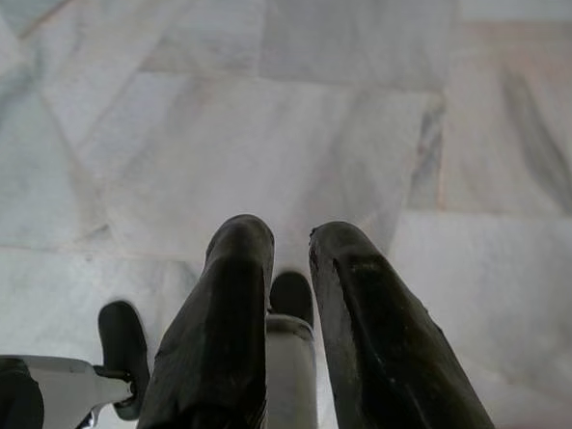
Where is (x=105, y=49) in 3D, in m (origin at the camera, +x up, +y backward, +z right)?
(0.302, -0.698, -0.330)

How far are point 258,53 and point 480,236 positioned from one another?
48.8cm

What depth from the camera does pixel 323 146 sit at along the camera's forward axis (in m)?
0.665

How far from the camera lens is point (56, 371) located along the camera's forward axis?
0.390 meters

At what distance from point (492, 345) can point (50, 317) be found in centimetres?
75.6

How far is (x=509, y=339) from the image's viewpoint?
63.8cm

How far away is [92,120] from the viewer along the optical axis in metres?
0.694

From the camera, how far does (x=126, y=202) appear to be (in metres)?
0.681

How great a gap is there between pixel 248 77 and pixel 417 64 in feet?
0.947

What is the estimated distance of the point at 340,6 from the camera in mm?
670

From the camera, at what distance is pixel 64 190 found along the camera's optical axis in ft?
2.265

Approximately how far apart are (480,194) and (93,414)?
63.9 cm

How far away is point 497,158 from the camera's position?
64.8cm

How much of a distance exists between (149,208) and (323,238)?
639 millimetres

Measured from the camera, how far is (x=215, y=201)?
0.672 meters

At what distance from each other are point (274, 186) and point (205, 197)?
12.0 centimetres

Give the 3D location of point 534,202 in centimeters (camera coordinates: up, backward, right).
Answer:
(1.9, -64.3, 40.6)

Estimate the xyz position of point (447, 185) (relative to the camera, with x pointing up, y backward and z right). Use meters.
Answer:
(0.048, -0.650, 0.266)
